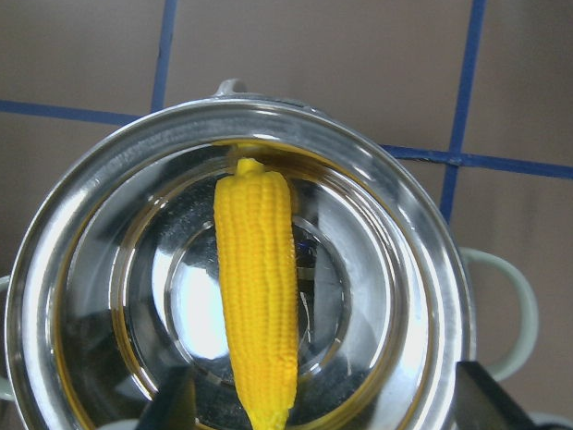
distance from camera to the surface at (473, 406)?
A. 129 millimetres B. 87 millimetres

A

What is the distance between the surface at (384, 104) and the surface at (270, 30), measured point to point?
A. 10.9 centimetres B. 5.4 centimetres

A

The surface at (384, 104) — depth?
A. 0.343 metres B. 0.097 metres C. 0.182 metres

A

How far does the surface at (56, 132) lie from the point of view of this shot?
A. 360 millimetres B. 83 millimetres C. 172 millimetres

A

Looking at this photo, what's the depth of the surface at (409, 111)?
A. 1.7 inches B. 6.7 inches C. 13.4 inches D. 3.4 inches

C

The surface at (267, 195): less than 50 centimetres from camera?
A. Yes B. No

A

